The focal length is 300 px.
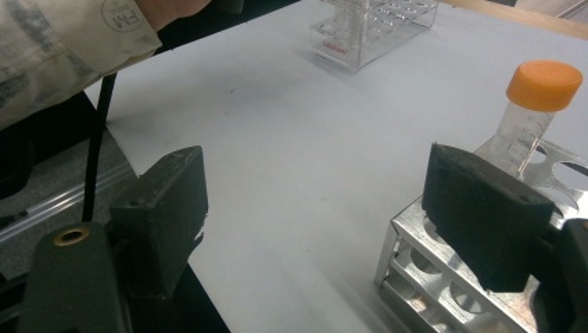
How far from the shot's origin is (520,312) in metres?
0.108

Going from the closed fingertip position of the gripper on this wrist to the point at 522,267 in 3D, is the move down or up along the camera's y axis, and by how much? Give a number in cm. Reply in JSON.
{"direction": "down", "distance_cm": 1.8}

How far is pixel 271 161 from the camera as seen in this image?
10.58 inches

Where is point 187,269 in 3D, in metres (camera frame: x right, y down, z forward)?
(-0.073, 0.071, 0.207)

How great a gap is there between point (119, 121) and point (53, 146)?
111.8cm

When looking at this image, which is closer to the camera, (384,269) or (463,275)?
(463,275)

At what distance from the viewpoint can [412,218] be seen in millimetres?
138

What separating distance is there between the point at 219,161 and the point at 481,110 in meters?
0.256

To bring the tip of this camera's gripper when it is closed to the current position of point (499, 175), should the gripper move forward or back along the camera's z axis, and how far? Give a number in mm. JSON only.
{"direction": "back", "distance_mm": 34}

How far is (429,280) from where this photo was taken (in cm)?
14.7

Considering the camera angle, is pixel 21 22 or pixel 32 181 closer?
pixel 21 22

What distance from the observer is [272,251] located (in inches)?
8.30

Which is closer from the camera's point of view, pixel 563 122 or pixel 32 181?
pixel 563 122

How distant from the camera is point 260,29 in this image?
44.6 cm

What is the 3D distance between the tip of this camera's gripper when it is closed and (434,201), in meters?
0.040

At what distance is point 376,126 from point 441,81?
0.355ft

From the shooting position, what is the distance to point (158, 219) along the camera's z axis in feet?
0.225

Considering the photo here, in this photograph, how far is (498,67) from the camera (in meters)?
0.337

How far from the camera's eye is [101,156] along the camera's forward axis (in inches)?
49.71

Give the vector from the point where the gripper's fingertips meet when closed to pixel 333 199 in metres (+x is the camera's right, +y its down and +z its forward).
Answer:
(0.022, 0.019, 0.124)

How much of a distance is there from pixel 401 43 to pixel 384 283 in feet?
1.043

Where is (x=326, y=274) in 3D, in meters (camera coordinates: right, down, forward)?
(0.022, 0.071, 0.198)

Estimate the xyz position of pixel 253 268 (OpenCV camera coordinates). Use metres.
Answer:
(-0.027, 0.069, 0.204)

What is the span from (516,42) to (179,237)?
1.493 ft

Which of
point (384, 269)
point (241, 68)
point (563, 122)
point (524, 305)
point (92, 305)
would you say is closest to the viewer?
point (92, 305)

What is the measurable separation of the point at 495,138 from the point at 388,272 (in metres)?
0.090

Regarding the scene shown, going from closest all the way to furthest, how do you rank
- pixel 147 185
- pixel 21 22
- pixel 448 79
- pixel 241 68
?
pixel 147 185 < pixel 21 22 < pixel 448 79 < pixel 241 68
